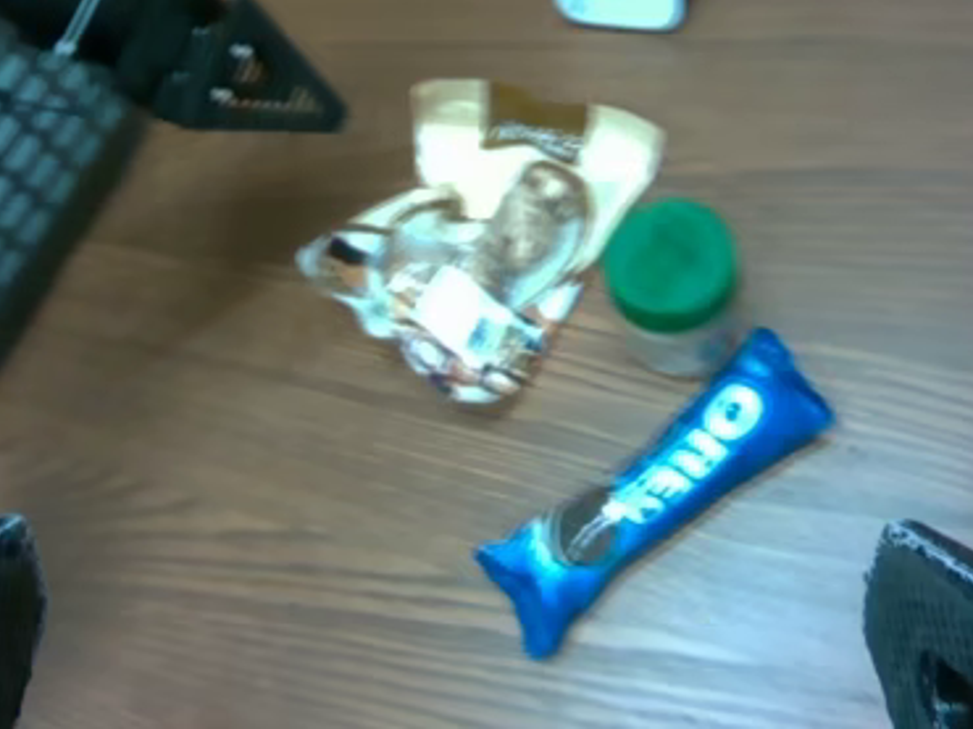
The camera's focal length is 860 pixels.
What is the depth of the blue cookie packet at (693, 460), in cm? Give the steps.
Real size: about 17.9 cm
Endpoints: (514, 602), (801, 376)
Size in the image = sqrt((801 - 514)^2 + (602 - 376)^2) = 365 px
Depth = focal length * real size / size in the image = 860 * 17.9 / 365 = 42.2 cm
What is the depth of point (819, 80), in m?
0.54
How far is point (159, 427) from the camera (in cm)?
56.9
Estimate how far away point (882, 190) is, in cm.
48.8
